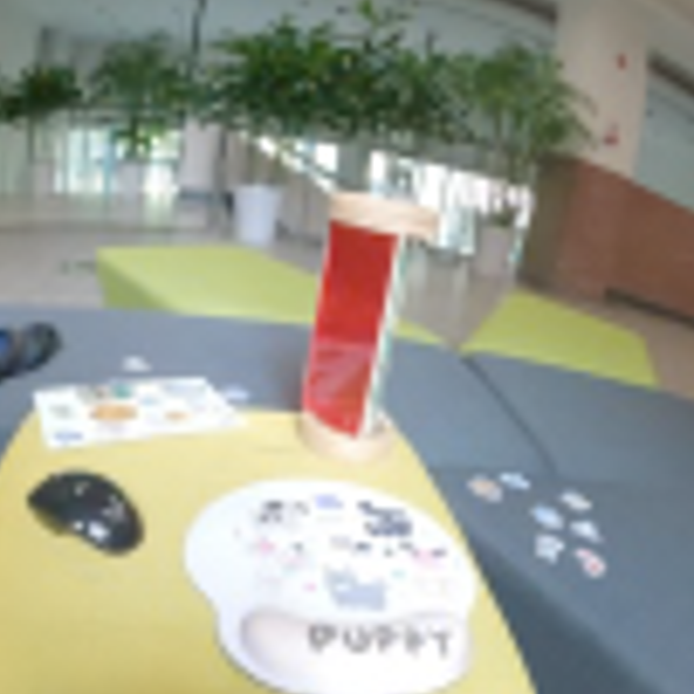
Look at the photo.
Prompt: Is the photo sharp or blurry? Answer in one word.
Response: Blurry

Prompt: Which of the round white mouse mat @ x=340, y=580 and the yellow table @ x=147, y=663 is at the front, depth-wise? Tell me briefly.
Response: Closer: the yellow table

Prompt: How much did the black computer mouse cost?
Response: Can't tell from the photo.

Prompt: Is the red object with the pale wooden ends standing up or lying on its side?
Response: It is standing upright.

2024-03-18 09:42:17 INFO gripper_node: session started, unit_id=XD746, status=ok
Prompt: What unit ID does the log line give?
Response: The unit ID in the log line is XD746.

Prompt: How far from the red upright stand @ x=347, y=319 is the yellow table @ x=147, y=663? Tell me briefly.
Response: Around 35.8cm.

